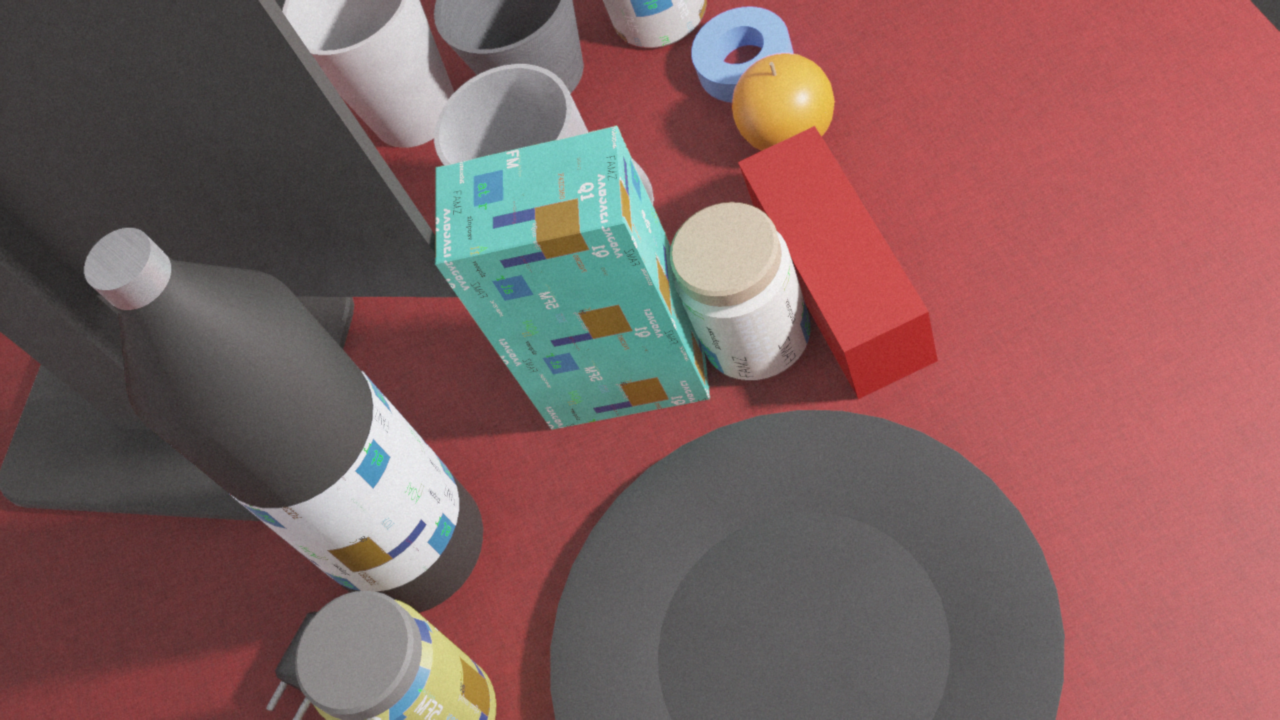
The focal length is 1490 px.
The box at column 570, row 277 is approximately eleven centimetres in width.
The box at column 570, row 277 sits seventy-five centimetres from the camera.
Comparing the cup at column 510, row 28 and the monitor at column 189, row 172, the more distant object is the cup.
